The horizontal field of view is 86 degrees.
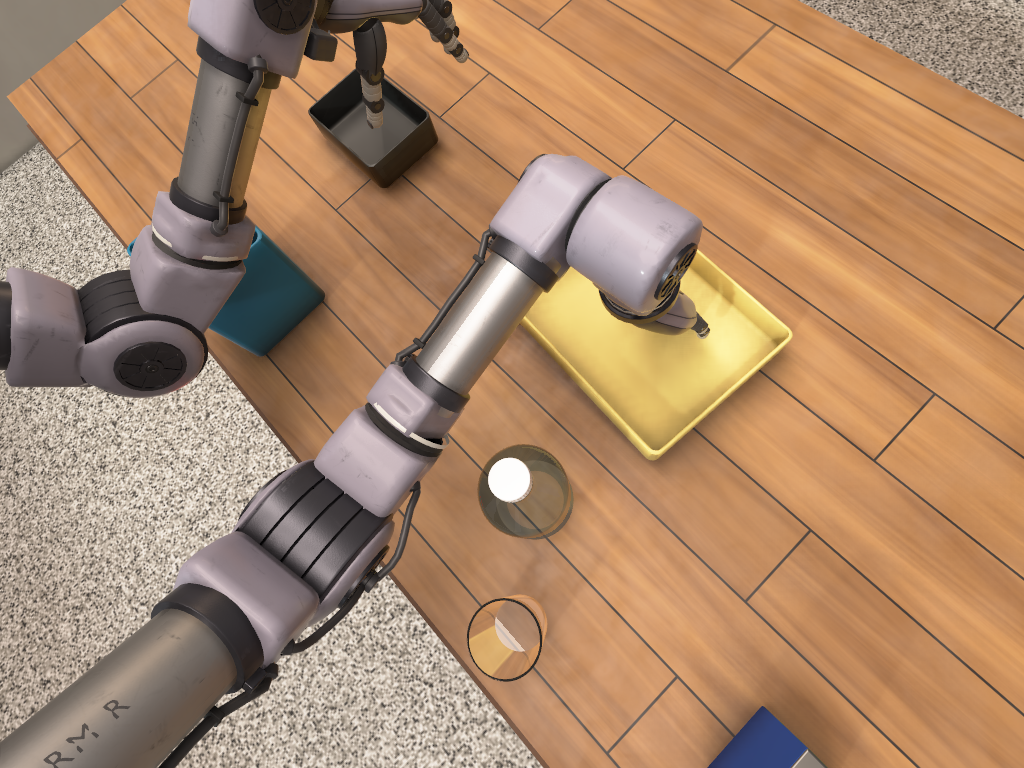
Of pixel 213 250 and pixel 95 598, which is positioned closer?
pixel 213 250

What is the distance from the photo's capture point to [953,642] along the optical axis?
1.686ft

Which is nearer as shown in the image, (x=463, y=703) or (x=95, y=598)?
(x=463, y=703)

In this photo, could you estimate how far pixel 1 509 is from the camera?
1.678 meters

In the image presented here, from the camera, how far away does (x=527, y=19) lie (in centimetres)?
81.2

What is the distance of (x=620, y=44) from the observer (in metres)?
0.773

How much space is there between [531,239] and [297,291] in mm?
406

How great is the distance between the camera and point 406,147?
0.731 meters

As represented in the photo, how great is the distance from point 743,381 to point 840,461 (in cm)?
13.3

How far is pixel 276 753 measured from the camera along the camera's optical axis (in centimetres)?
136.3

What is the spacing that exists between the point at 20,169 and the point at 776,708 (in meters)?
2.877

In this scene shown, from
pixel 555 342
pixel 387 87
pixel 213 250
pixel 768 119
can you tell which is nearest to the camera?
pixel 213 250

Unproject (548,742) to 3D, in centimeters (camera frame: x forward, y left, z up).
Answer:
(54.0, -3.6, -35.4)

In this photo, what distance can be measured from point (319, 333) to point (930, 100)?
0.821 meters

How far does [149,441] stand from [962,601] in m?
1.918

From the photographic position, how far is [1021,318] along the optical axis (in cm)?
58.8

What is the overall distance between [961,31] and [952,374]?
1.757 meters

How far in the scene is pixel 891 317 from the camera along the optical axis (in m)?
0.609

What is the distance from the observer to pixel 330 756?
1343mm

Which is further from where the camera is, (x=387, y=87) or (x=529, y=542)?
(x=387, y=87)

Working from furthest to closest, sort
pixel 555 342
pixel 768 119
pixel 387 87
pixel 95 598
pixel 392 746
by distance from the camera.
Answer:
pixel 95 598 → pixel 392 746 → pixel 387 87 → pixel 768 119 → pixel 555 342

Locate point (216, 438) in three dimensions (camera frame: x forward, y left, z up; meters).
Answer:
(1.639, 0.886, -0.163)

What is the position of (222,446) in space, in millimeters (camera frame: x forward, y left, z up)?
(1628, 862, -186)
